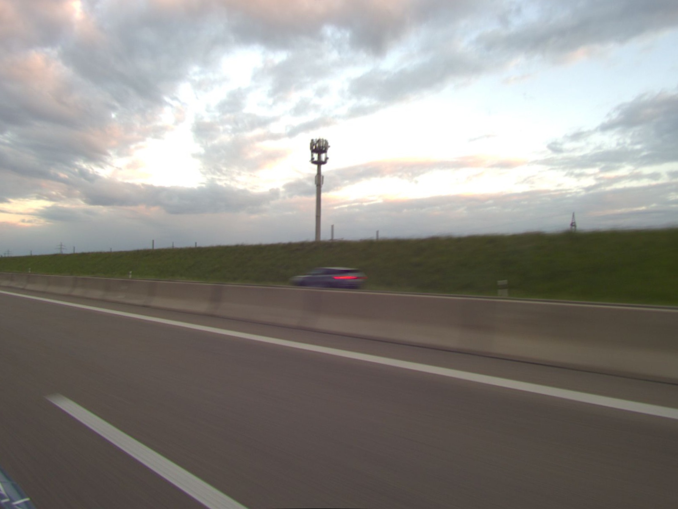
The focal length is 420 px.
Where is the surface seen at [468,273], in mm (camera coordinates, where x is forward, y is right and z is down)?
(29853, 8989, 1313)

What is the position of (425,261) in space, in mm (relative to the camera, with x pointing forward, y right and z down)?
(33288, 6727, 561)

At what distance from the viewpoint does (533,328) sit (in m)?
6.02

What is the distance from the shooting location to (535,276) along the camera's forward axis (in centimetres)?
2678

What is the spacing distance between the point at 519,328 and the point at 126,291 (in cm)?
1285

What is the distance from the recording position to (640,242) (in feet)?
85.3

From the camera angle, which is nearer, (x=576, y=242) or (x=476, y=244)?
(x=576, y=242)

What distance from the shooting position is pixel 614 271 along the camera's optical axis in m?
24.7

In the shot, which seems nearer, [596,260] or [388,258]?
[596,260]

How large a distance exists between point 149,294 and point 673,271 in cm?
2579

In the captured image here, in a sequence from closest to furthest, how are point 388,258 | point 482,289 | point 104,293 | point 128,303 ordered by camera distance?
point 128,303, point 104,293, point 482,289, point 388,258

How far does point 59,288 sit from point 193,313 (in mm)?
11505

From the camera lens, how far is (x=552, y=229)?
31.7m

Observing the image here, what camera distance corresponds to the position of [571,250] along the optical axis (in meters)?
28.0

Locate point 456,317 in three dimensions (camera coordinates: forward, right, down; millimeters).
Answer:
(6800, 1859, 964)

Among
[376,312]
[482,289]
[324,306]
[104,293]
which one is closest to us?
[376,312]

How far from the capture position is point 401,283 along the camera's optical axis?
21194mm

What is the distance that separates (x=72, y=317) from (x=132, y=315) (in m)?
1.52

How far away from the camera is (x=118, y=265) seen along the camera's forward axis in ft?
227

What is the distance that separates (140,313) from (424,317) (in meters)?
8.64

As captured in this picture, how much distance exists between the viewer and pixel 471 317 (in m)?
6.61

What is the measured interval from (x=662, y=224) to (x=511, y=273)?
32.4 ft

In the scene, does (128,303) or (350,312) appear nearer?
(350,312)
